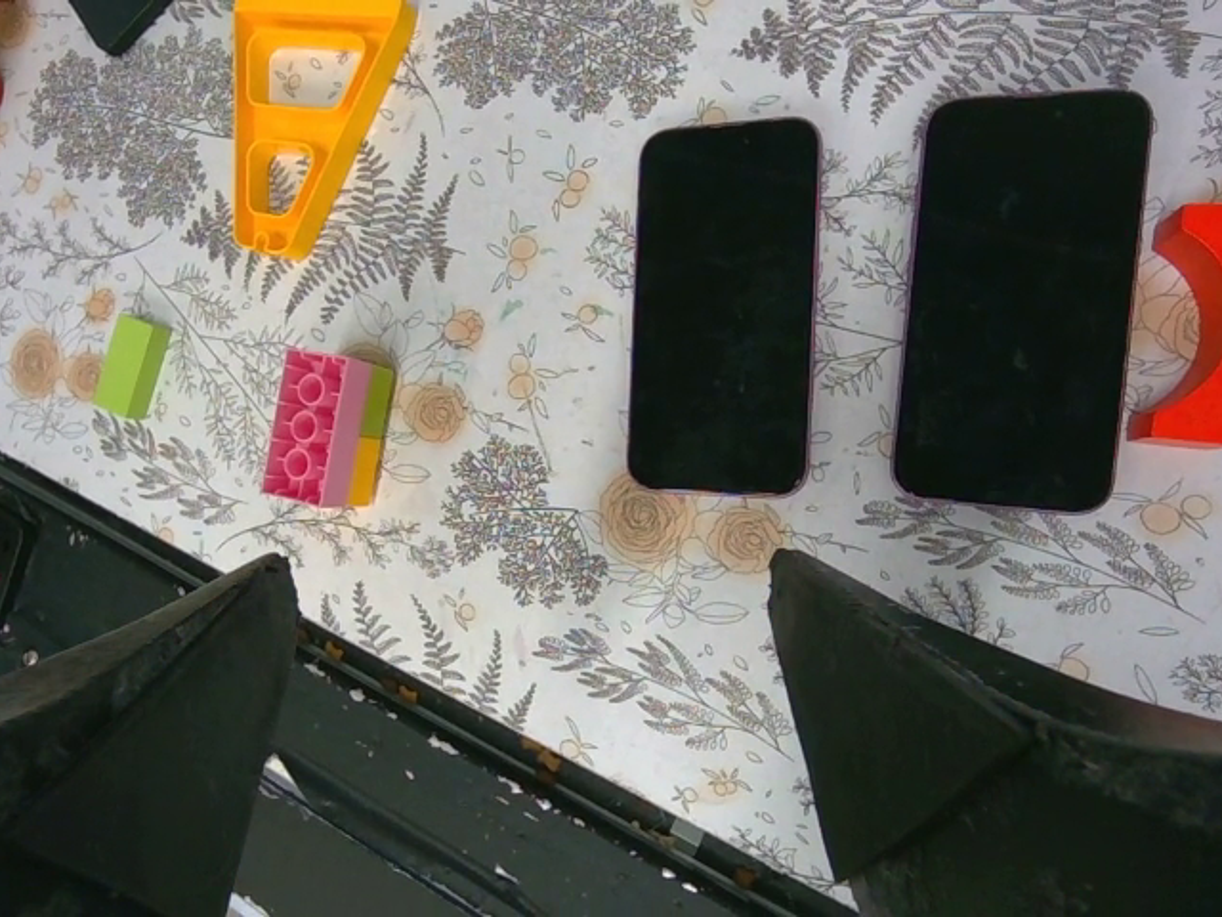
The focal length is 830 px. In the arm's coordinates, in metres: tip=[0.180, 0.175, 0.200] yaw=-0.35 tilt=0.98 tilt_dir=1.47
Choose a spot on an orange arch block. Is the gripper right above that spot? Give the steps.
Orange arch block: at (1211, 239)
Where the gripper would land: (710, 540)
Gap right in the picture ~ 0.163 m
Gap up in the picture ~ 0.095 m
Picture right, in the arm's axes = (cos(yaw), sin(yaw)) = (cos(-0.35), sin(-0.35)) = (0.939, -0.343)
Picture up, in the arm's axes = (-sin(yaw), cos(yaw)) = (0.343, 0.939)
Move = gap right * picture right + gap up * picture up = 0.163 * (0.939, -0.343) + 0.095 * (0.343, 0.939) = (0.186, 0.033) m
Target = tip + move = (0.180, 0.175) + (0.186, 0.033) = (0.366, 0.208) m
Length of the move = sqrt(0.186**2 + 0.033**2) = 0.189 m
Lined up (within 0.02 m)? 0.189 >= 0.02, so no
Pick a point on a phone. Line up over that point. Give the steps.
Phone: at (1026, 247)
Where the gripper would land: (710, 540)
Gap right in the picture ~ 0.115 m
Gap up in the picture ~ 0.103 m
Picture right, in the arm's axes = (cos(yaw), sin(yaw)) = (cos(-0.35), sin(-0.35)) = (0.939, -0.343)
Picture up, in the arm's axes = (-sin(yaw), cos(yaw)) = (0.343, 0.939)
Move = gap right * picture right + gap up * picture up = 0.115 * (0.939, -0.343) + 0.103 * (0.343, 0.939) = (0.143, 0.057) m
Target = tip + move = (0.180, 0.175) + (0.143, 0.057) = (0.323, 0.232) m
Length of the move = sqrt(0.143**2 + 0.057**2) = 0.154 m
Already lined up (within 0.02 m)? 0.154 >= 0.02, so no
